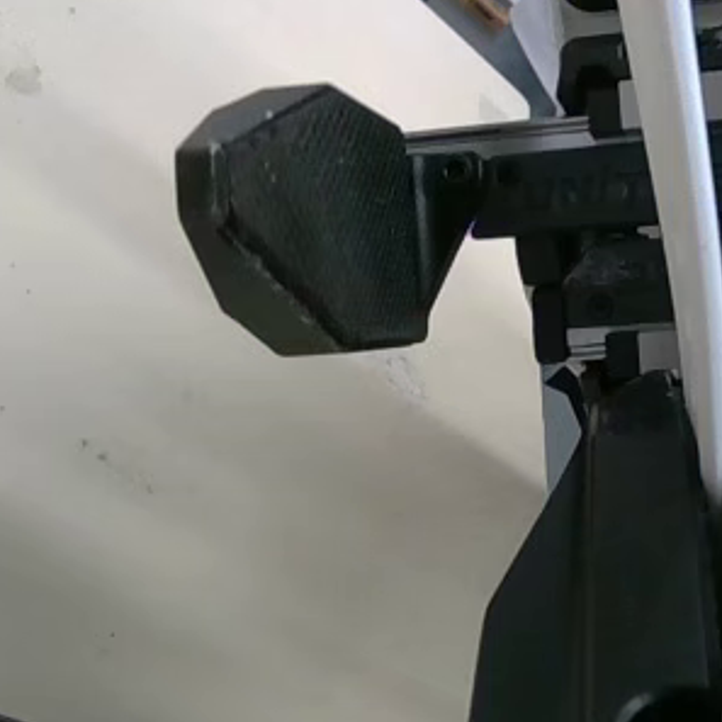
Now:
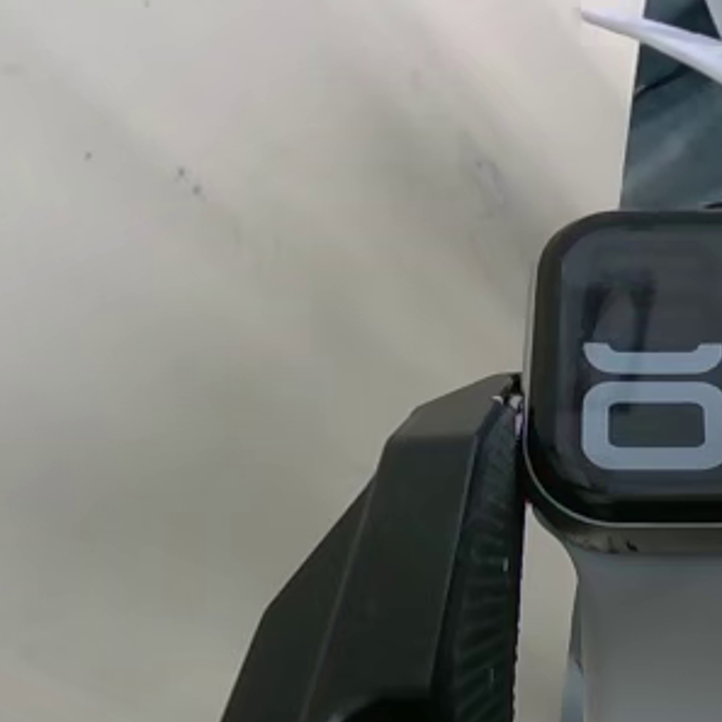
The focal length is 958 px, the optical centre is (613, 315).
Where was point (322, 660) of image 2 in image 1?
on the gripper
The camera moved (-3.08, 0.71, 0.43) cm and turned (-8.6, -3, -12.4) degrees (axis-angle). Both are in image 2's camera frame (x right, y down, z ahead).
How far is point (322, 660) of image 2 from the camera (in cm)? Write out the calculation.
Same point in image 1: it moves with the camera, so can't triangulate
Depth ≈ 6.1 cm
